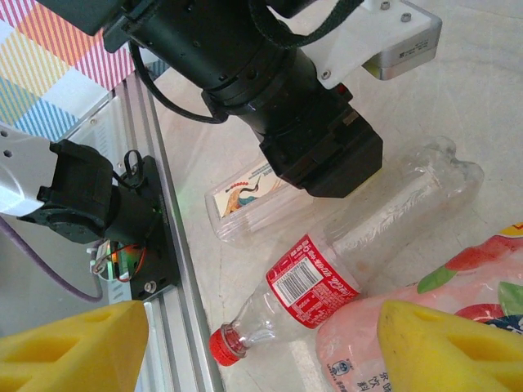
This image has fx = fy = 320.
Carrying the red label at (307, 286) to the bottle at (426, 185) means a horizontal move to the right in the frame.
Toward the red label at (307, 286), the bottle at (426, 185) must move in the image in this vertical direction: down.
